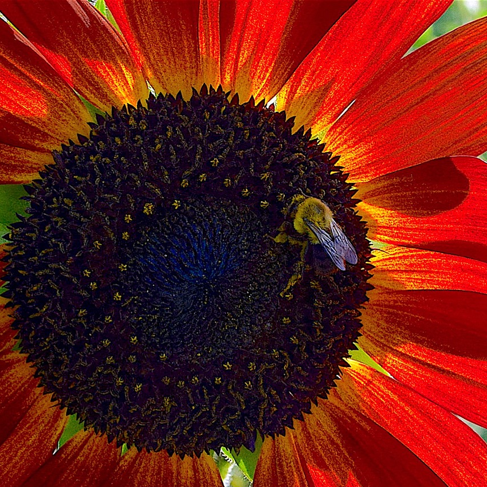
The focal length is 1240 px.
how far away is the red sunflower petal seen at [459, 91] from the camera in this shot About 27.0 centimetres from the camera.
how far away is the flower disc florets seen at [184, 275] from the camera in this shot About 24.8 centimetres from the camera.
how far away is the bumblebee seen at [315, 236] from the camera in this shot About 23.5 centimetres from the camera.
